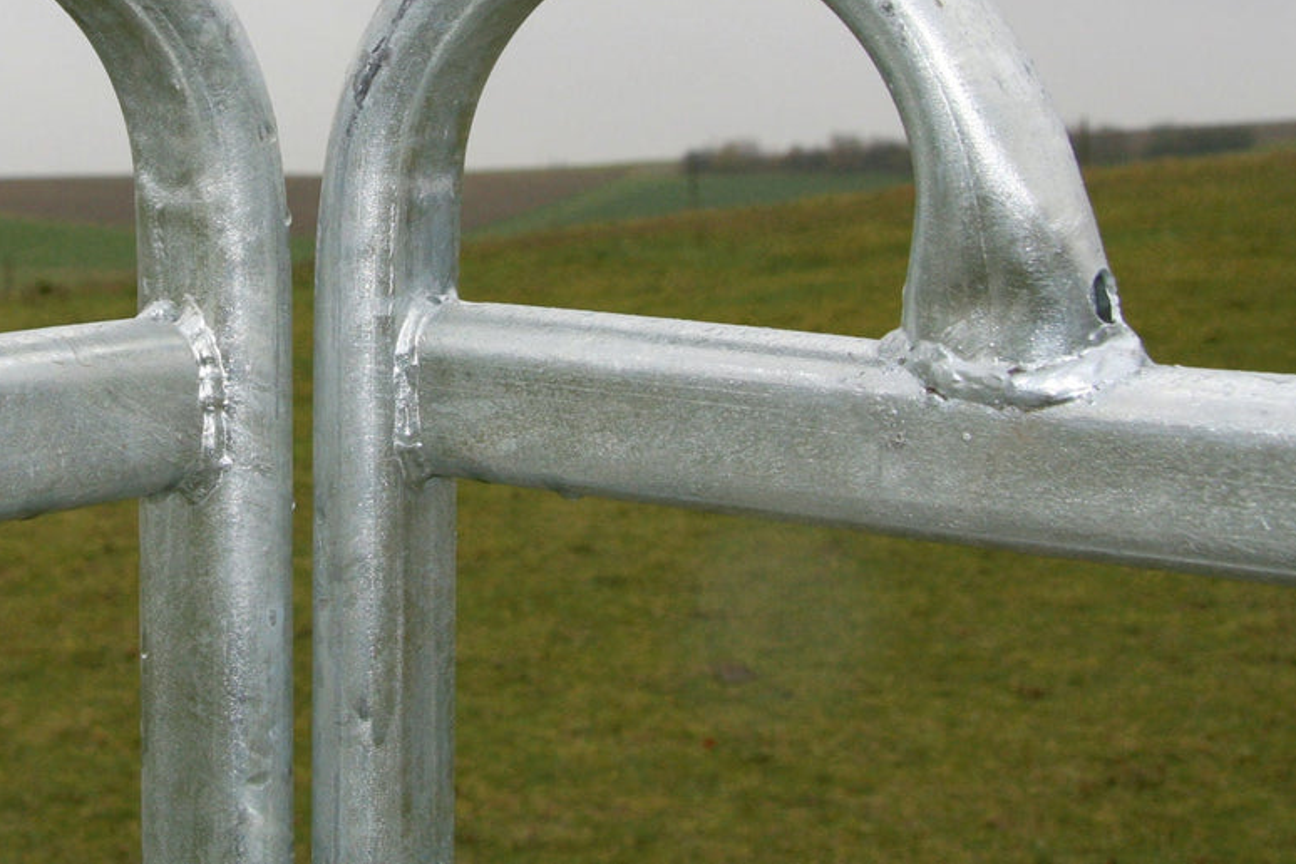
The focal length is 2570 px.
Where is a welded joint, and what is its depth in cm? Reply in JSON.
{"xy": [1037, 379], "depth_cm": 72.9}
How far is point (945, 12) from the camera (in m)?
0.741
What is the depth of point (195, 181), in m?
0.861
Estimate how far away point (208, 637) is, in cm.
86.2
